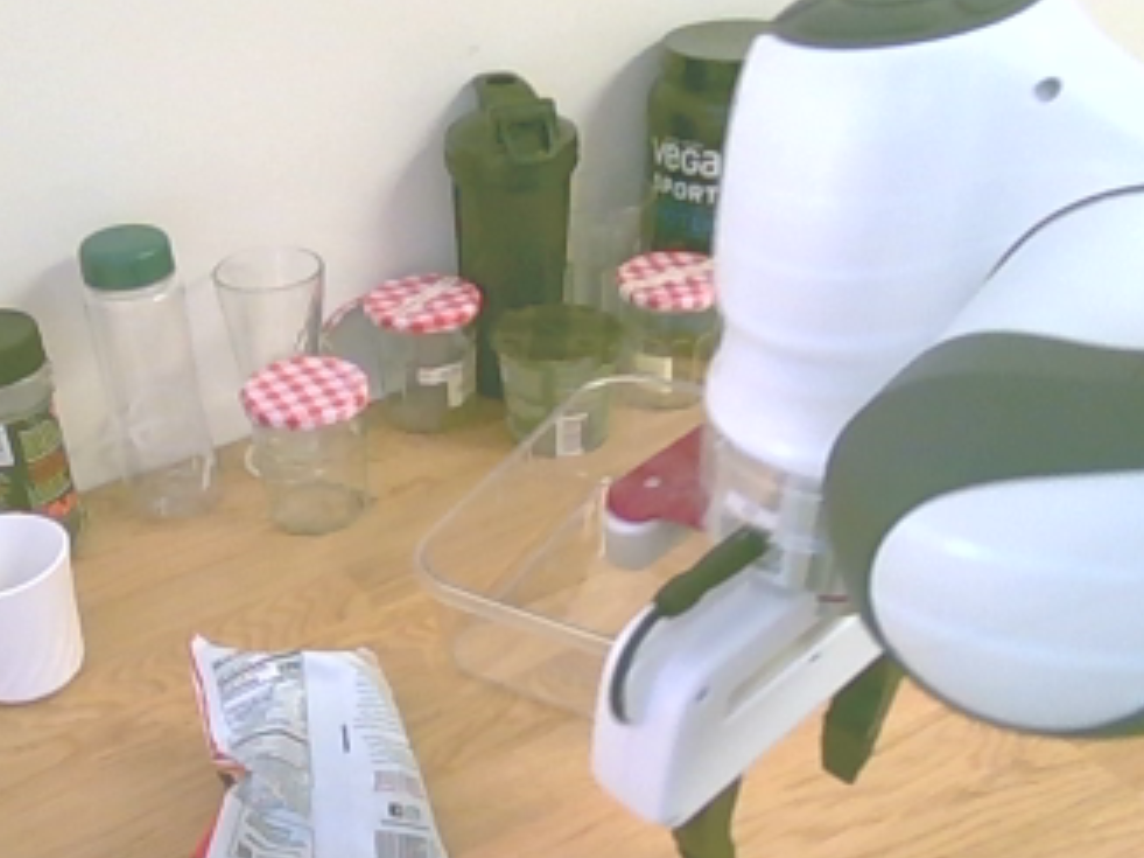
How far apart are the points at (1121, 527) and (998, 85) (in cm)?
12.5
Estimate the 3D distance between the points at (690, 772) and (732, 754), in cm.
2.3
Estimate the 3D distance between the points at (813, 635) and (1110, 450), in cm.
21.3
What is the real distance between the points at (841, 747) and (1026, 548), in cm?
32.6
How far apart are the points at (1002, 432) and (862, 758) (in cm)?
32.8
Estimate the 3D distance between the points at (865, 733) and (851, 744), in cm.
1.2
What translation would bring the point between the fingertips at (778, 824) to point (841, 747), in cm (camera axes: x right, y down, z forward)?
2.9, -3.2, 0.6
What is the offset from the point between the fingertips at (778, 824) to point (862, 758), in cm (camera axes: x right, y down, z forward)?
3.5, -2.8, -0.1
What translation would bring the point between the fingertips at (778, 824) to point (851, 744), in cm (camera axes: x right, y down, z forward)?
3.1, -3.4, 0.0
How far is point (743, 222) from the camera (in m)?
0.379
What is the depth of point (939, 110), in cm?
33.5
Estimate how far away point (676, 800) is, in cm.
46.2
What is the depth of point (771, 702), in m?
0.474
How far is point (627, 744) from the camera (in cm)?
45.2
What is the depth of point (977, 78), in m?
0.332
